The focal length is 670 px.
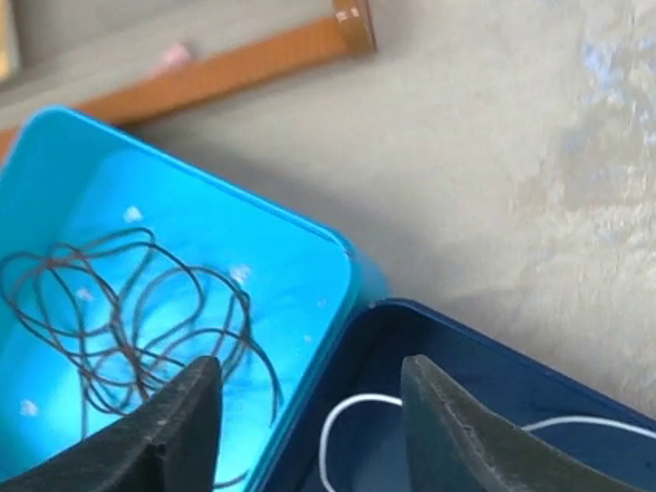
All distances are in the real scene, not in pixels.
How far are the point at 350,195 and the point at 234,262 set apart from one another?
0.065m

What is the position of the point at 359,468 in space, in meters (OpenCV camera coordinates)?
(0.014, 0.098, 0.289)

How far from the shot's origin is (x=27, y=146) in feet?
1.057

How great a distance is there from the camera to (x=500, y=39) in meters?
0.319

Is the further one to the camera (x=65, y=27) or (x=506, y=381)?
(x=65, y=27)

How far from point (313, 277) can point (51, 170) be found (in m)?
0.146

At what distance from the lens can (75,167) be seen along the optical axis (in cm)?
35.6

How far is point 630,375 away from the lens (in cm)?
26.8

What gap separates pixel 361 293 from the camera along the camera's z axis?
10.21 inches

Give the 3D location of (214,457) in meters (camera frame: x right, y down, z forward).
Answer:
(-0.024, 0.044, 0.136)

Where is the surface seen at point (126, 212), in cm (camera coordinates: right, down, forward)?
(-10.7, -1.7, 35.8)

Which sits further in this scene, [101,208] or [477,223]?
[101,208]

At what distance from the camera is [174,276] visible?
0.340 m

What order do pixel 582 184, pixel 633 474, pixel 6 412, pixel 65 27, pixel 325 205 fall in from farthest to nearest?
pixel 65 27, pixel 6 412, pixel 325 205, pixel 582 184, pixel 633 474

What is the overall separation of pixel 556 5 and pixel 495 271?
4.96 inches

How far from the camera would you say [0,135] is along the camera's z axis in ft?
1.200

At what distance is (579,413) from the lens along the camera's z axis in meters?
0.267

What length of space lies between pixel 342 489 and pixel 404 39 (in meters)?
0.214

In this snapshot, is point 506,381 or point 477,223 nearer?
point 506,381

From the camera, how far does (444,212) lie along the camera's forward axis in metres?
0.308

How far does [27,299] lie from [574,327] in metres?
0.275

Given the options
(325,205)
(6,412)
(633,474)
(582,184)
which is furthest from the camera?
(6,412)

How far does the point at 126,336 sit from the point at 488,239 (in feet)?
0.602
